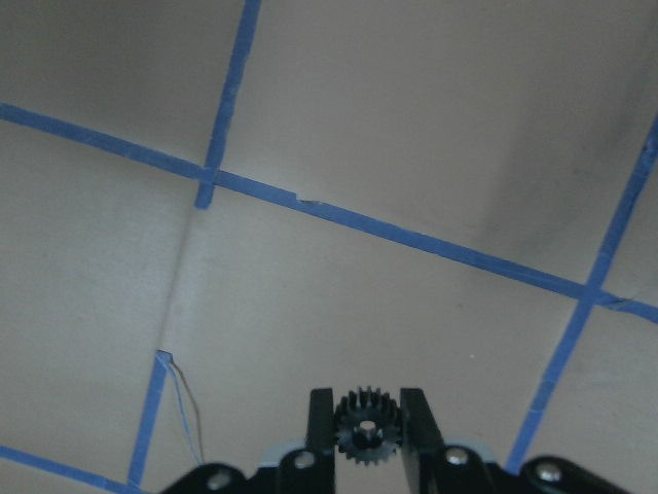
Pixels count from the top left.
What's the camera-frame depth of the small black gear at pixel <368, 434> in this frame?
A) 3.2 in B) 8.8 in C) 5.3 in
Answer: C) 5.3 in
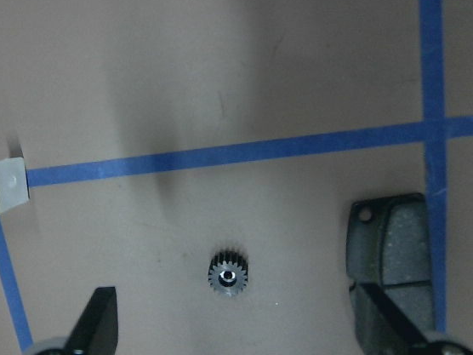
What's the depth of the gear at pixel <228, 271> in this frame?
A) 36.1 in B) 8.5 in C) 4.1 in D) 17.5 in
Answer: B) 8.5 in
